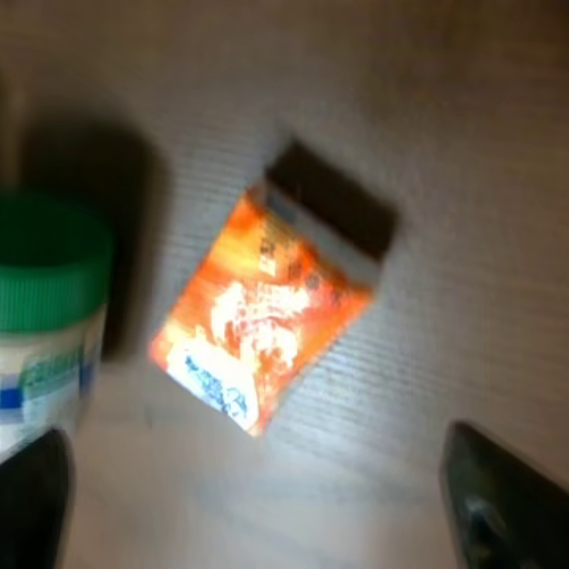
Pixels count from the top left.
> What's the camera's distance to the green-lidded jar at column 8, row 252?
It's roughly 15.9 centimeters from the lens.
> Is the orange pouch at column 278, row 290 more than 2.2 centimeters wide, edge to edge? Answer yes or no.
yes
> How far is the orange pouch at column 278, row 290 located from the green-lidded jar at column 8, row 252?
Best guess: 8.5 centimeters.
